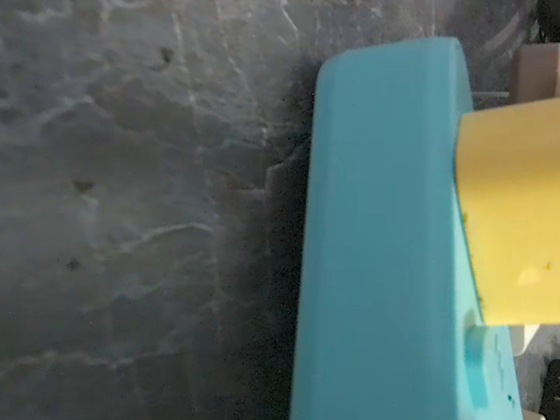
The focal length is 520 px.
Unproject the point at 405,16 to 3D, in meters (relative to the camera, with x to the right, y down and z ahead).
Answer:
(0.038, -0.054, 0.149)

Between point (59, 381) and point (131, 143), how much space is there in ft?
0.114

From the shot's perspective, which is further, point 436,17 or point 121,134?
point 436,17

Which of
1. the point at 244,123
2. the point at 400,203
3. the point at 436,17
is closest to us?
the point at 400,203

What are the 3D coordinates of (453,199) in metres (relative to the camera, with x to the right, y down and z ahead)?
(0.029, -0.002, 0.082)

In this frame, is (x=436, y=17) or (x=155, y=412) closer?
(x=155, y=412)

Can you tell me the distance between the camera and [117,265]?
0.287 ft

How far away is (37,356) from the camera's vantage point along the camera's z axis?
8.0cm

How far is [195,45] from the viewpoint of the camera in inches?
3.76

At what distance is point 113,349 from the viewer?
0.289ft

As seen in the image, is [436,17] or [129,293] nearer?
[129,293]

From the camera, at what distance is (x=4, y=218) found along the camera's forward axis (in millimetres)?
75

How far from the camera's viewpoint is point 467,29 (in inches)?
7.25

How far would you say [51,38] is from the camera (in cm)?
7.8

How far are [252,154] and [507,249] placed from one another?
0.172 feet

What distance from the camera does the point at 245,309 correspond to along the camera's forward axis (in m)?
0.109

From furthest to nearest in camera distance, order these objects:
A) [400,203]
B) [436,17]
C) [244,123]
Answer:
[436,17]
[244,123]
[400,203]

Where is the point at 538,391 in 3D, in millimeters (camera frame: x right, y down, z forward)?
(163, 107, 303)

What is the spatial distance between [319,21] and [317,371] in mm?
75

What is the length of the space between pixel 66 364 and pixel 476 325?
2.63 inches

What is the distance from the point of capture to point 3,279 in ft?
0.248

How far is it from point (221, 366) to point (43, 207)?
4.5 centimetres
